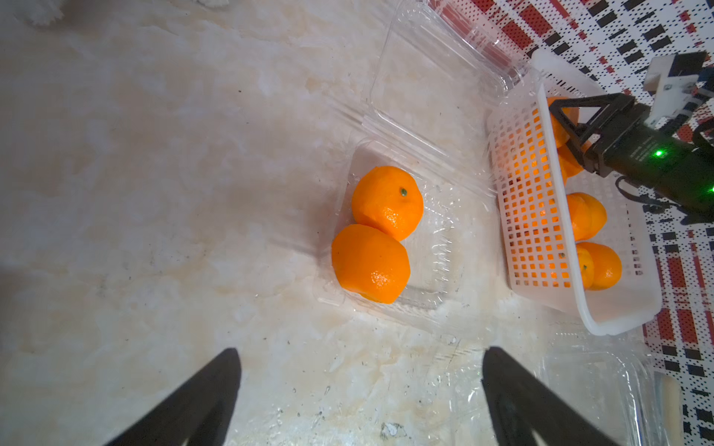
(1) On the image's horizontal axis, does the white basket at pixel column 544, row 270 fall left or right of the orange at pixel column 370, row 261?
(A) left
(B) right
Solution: B
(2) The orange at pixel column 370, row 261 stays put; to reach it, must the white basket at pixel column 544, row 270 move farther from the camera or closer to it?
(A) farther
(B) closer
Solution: B
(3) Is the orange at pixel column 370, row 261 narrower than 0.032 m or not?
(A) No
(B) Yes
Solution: A
